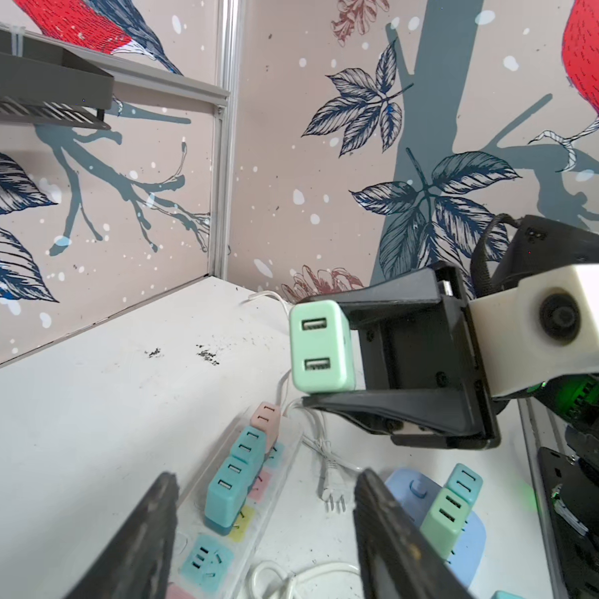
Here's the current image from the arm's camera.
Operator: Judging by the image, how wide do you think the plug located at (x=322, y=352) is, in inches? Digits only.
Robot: 1.1
